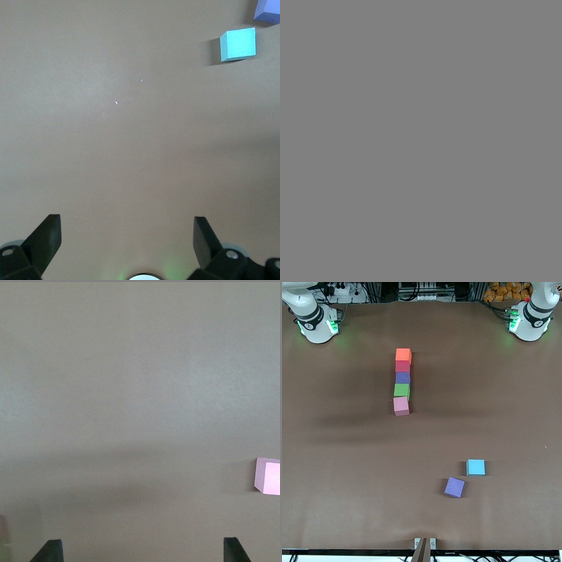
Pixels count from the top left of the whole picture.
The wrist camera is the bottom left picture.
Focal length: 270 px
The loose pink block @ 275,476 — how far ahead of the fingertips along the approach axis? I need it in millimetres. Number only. 353
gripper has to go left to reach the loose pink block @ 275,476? No
